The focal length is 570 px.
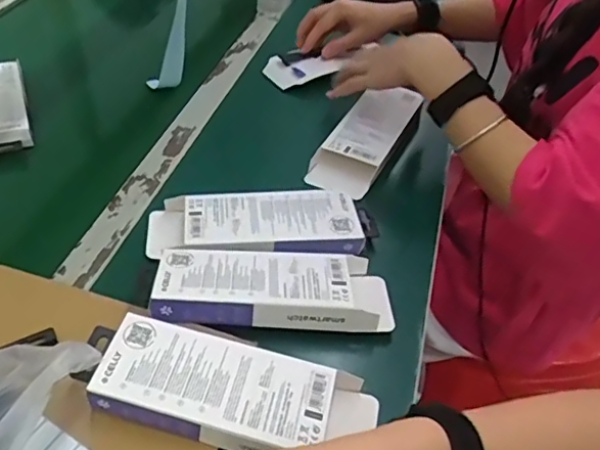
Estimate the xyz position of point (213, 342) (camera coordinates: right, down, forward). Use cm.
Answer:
(-6.7, 9.0, 43.3)

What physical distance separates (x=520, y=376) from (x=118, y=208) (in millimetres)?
614

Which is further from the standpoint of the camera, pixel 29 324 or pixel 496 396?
pixel 496 396

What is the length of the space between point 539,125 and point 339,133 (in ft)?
0.761

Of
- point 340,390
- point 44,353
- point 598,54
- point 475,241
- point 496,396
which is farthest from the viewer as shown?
point 496,396

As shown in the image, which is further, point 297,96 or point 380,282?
point 297,96

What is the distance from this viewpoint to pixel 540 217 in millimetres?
550

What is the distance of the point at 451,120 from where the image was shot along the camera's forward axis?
1.965 feet

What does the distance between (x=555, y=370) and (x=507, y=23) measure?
0.516m

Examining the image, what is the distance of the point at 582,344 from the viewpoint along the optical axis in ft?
2.886

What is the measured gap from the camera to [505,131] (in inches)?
22.68

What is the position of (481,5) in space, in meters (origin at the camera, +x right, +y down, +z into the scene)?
(0.273, -0.330, 0.873)

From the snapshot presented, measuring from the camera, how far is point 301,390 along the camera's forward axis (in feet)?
1.362

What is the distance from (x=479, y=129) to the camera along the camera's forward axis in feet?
1.949

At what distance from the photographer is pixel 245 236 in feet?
1.764

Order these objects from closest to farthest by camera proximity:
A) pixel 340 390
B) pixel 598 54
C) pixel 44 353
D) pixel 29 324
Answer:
1. pixel 44 353
2. pixel 340 390
3. pixel 29 324
4. pixel 598 54

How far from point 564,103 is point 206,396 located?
475mm

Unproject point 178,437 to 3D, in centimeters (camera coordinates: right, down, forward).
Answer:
(-8.8, 15.3, 40.4)

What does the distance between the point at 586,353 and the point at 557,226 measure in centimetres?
42.0

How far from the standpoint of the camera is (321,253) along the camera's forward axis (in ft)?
1.772

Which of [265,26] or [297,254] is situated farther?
[265,26]

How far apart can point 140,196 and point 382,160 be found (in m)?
0.267

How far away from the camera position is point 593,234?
0.538 m
